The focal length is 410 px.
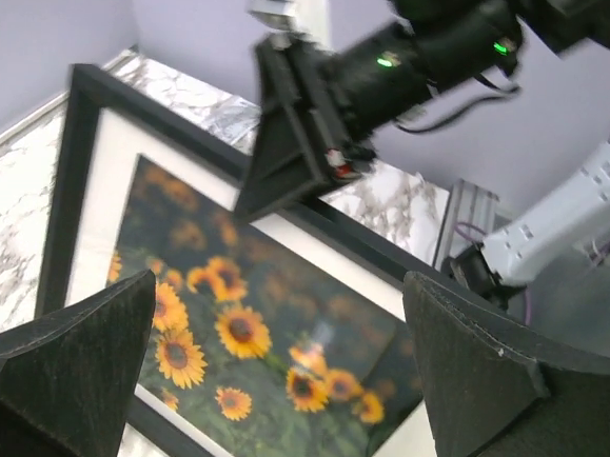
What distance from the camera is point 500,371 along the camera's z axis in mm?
79

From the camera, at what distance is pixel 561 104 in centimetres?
67.0

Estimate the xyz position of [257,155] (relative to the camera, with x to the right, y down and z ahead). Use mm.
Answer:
(-32, -49, 277)

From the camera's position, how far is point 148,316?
14.0cm

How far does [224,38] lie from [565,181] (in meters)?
0.70

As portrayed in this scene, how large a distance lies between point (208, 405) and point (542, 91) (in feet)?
2.21

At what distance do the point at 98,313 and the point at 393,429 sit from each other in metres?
0.29

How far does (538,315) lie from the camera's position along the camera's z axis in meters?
0.68

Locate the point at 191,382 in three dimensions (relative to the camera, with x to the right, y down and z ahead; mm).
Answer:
(-108, 146, 388)

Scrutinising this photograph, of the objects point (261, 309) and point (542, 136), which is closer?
point (261, 309)

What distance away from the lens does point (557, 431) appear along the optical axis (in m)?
0.06

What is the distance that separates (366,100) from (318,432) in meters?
0.28

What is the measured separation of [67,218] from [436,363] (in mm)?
346

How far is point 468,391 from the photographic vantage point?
0.09 m

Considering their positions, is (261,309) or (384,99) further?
(261,309)

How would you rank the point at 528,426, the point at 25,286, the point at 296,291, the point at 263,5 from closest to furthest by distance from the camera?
the point at 528,426 < the point at 263,5 < the point at 296,291 < the point at 25,286

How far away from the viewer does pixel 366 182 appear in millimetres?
787

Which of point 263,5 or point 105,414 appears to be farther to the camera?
point 263,5

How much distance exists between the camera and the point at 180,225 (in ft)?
1.08

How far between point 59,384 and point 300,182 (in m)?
0.19

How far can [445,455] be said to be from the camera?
0.11 m

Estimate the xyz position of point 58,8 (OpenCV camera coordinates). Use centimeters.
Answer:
(-40.7, -36.2, 66.6)

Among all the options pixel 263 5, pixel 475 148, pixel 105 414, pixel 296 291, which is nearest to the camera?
pixel 105 414
